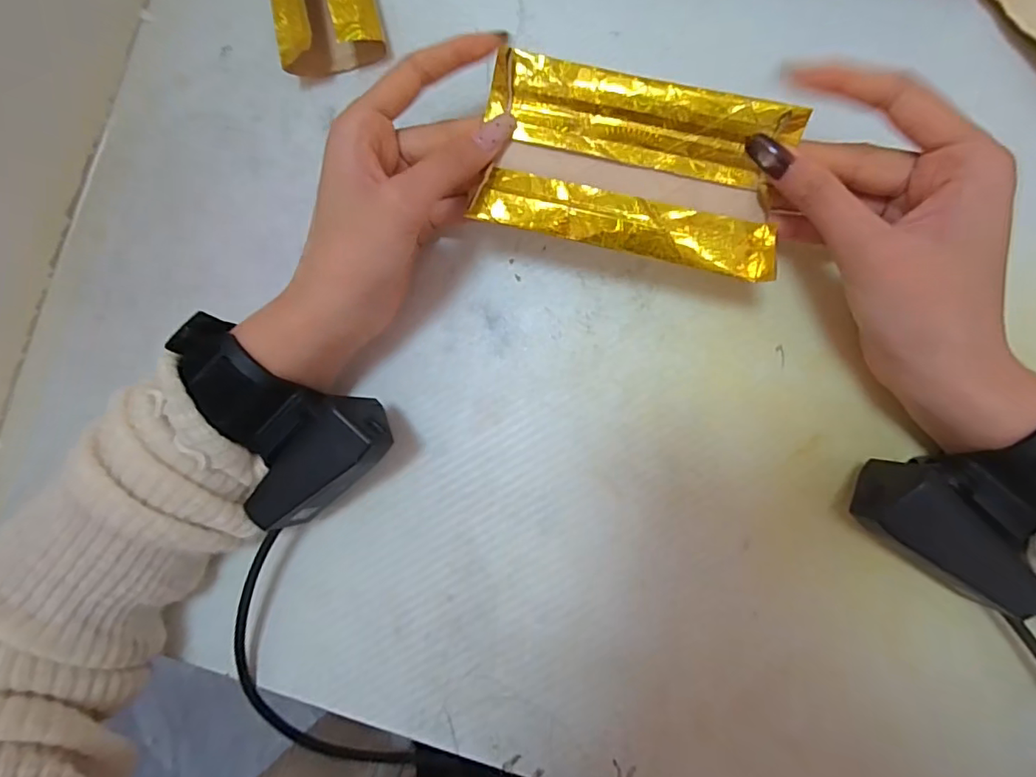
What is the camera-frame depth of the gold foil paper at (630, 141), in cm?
22.6
